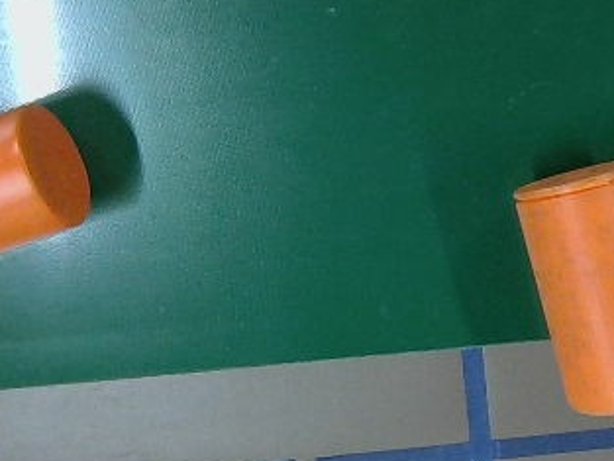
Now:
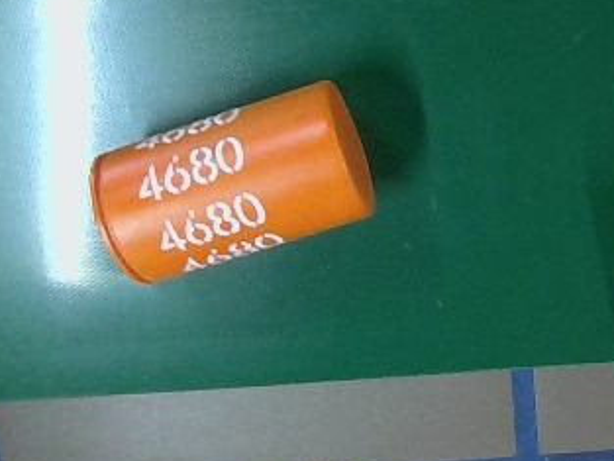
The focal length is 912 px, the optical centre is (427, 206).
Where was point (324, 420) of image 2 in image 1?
[286, 412]
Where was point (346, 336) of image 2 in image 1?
[300, 321]
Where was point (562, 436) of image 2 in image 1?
[512, 420]
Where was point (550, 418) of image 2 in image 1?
[500, 405]
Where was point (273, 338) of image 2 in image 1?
[232, 325]
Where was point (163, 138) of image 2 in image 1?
moved
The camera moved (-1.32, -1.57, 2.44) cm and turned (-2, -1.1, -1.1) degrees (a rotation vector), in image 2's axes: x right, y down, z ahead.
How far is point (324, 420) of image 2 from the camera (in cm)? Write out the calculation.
Same point in image 1: (286, 412)
Lens distortion: small
Corrected for the turn = (286, 412) rotated by (2, 1.1, 1.1) degrees = (301, 376)
Shift in y = 376 - 420 = -44 px
Pixels from centre = 376 - 206 = 170 px
Depth = (focal length * move down - pixels from centre * move ahead) / shift = (912 * (-1.57) - 170 * 2.44) / (-44) = (-1431.84 - 414.8) / (-44) = -1846.64 / (-44) = 42.0 cm
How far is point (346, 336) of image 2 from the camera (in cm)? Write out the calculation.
Same point in image 1: (300, 321)
Lens distortion: small
Corrected for the turn = (300, 321) rotated by (2, 1.1, 1.1) degrees = (316, 286)
Shift in y = 286 - 336 = -50 px
Pixels from centre = 286 - 206 = 80 px
Depth = (focal length * move down - pixels from centre * move ahead) / shift = (912 * (-1.57) - 80 * 2.44) / (-50) = (-1431.84 - 195.2) / (-50) = -1627.04 / (-50) = 32.5 cm
